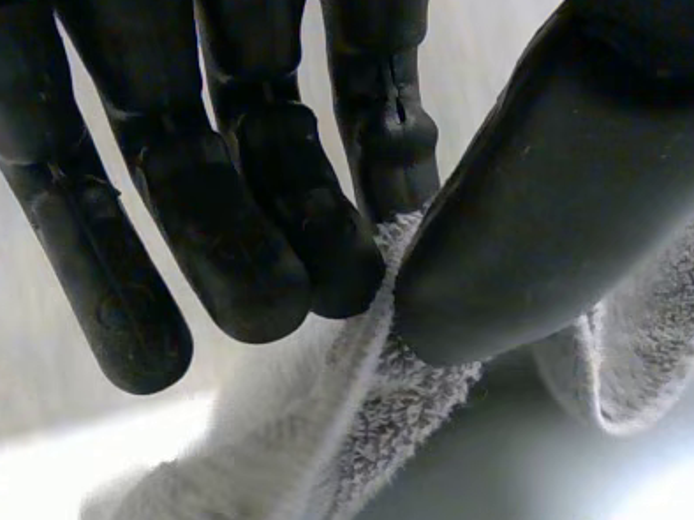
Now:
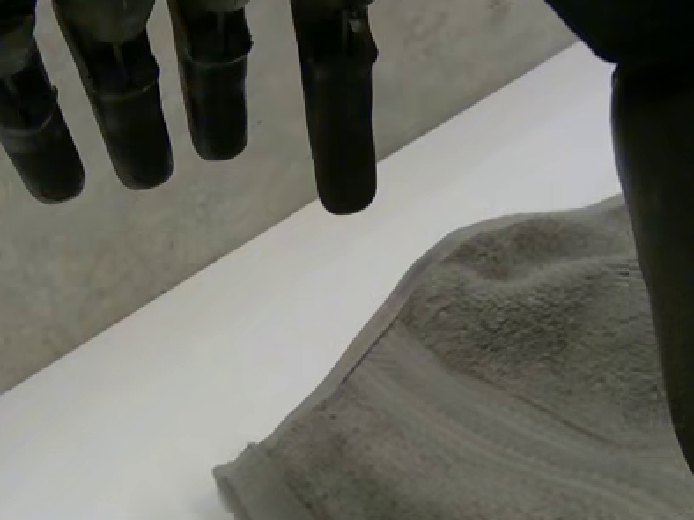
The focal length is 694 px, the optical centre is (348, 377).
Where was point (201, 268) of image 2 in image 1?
[130, 425]
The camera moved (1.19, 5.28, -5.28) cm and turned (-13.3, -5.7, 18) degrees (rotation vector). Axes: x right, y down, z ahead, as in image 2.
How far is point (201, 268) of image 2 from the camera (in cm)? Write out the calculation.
Match in image 1: (130, 425)
Lens distortion: small
Corrected for the turn = (130, 425) rotated by (13.3, 5.7, -18) degrees = (203, 320)
Shift in y = 320 - 268 = 52 px
Pixels from centre = 320 - 377 = -57 px
Depth = (focal length * move down - pixels from centre * move ahead) / shift = (694 * 5.28 - (-57) * (-5.28)) / 52 = (3664.32 - 300.96) / 52 = 3363.36 / 52 = 64.7 cm
